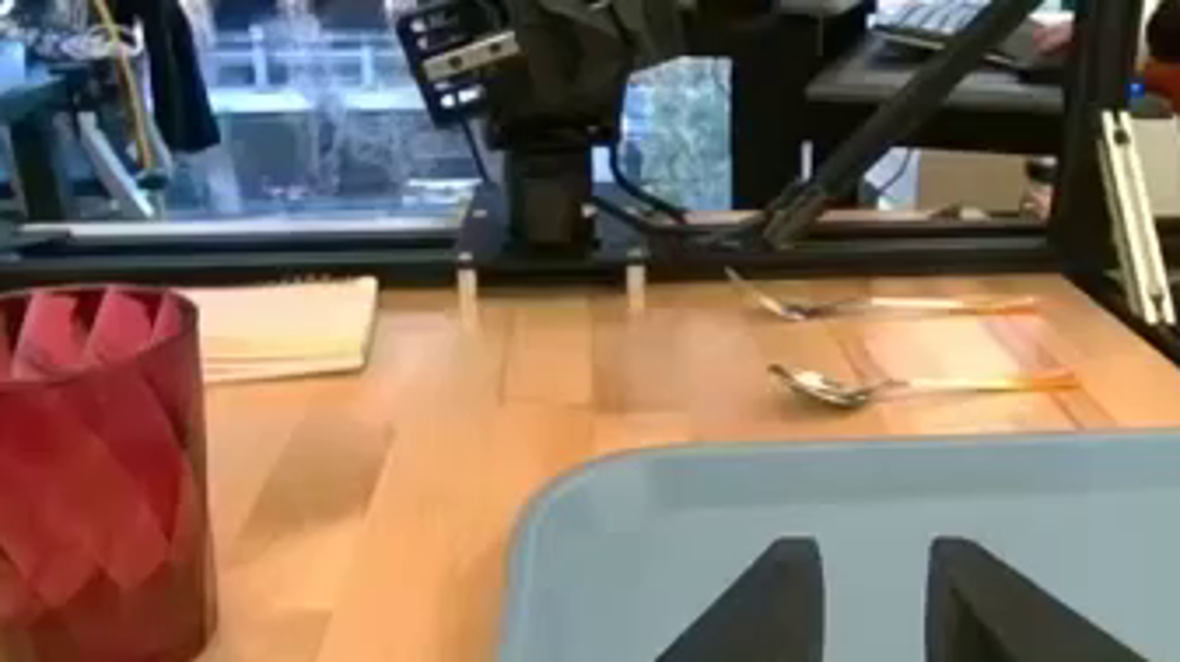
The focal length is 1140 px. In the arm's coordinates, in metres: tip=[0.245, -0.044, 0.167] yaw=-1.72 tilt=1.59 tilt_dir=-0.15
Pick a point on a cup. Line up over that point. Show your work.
Cup: pixel (33, 390)
Where the gripper would land: below the picture
Offset right in the picture ≈ -0.214 m
Offset up in the picture ≈ 0.201 m
Picture right, in the arm's axes = (cos(yaw), sin(yaw)) = (cos(-1.72), sin(-1.72)) = (-0.149, -0.989)
Picture up, in the arm's axes = (-sin(yaw), cos(yaw)) = (0.989, -0.149)
Move = offset right * picture right + offset up * picture up = -0.214 * (-0.149, -0.989) + 0.201 * (0.989, -0.149) = (0.231, 0.182) m
Target = tip + move = (0.245, -0.044) + (0.231, 0.182) = (0.476, 0.138) m
Distance to move = sqrt(0.231^2 + 0.182^2) = 0.294 m
Already lined up (within 0.02 m)? 0.294 >= 0.02, so no
